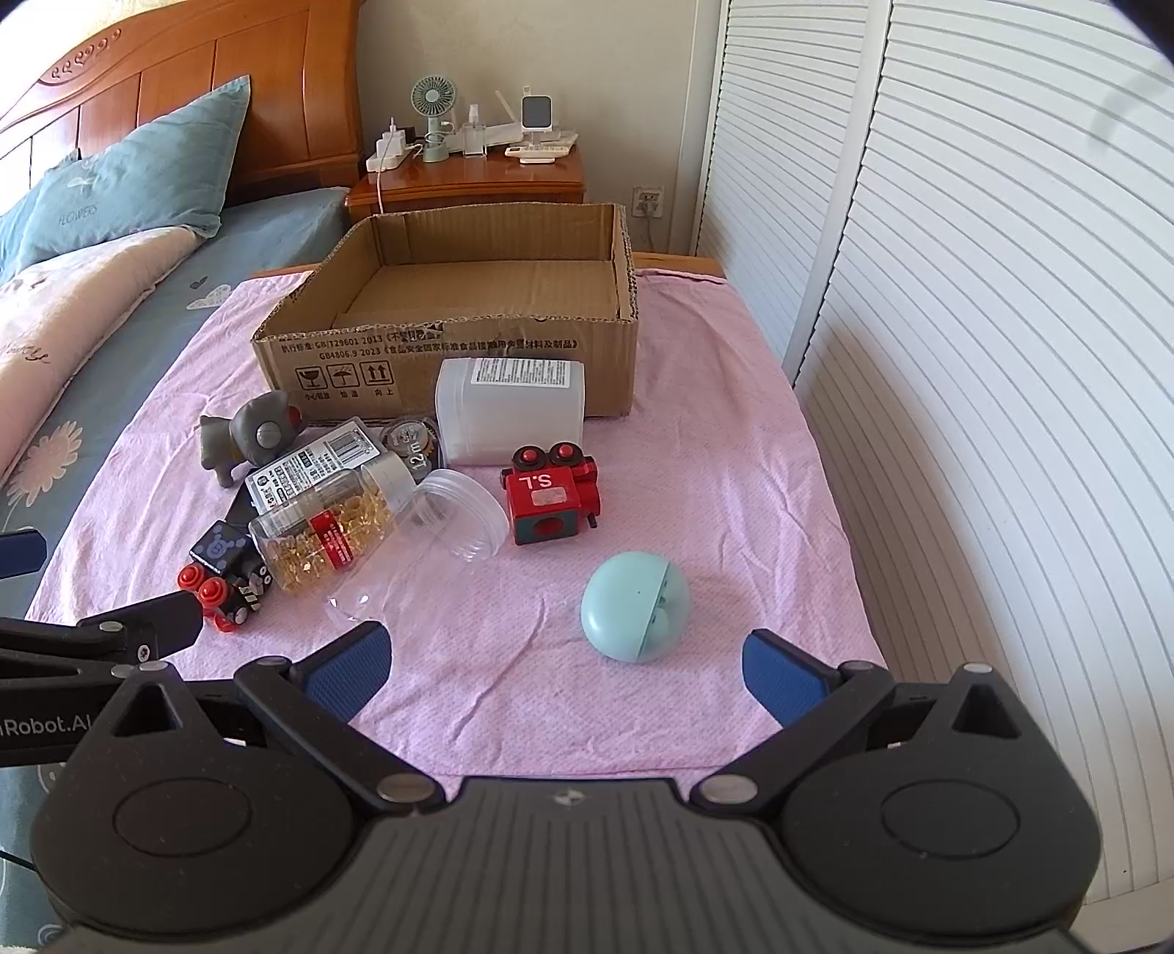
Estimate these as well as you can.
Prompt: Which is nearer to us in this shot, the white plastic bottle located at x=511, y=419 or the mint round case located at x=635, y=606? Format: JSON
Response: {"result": "mint round case"}

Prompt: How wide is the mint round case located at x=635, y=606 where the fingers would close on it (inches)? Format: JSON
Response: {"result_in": 2.1}

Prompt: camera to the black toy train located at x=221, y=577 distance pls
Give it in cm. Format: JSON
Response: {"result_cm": 25.2}

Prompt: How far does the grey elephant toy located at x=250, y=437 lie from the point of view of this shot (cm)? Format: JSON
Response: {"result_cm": 30.6}

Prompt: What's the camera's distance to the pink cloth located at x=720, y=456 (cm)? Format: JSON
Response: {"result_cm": 34.8}

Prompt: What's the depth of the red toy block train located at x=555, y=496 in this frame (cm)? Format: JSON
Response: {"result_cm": 29.0}

